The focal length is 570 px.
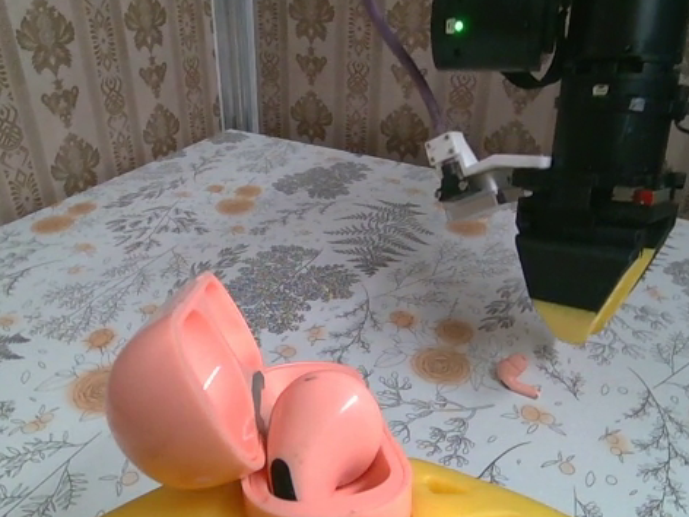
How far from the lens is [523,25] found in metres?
0.303

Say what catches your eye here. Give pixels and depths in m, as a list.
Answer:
- lid (178,386): 0.058 m

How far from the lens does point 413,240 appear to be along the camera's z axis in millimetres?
544

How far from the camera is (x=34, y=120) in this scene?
0.573m

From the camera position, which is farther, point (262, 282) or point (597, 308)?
point (262, 282)

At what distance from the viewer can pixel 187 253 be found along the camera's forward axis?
509mm

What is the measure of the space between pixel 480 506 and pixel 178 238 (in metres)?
0.499

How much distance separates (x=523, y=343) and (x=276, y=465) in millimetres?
371

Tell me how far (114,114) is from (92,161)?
6.3cm

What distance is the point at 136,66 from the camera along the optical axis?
2.232 ft

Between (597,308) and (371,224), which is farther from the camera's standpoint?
(371,224)

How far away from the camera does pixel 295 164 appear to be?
0.710 m

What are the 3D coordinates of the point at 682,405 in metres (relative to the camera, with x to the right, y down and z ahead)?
(0.211, 0.092, 0.359)

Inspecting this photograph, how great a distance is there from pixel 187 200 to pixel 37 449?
0.346 m

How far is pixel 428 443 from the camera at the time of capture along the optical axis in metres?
0.325

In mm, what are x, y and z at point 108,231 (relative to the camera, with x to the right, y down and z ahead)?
(-229, -26, 543)

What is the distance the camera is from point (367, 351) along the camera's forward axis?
1.302 ft

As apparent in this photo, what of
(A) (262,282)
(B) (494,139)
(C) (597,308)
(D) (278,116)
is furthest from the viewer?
(D) (278,116)
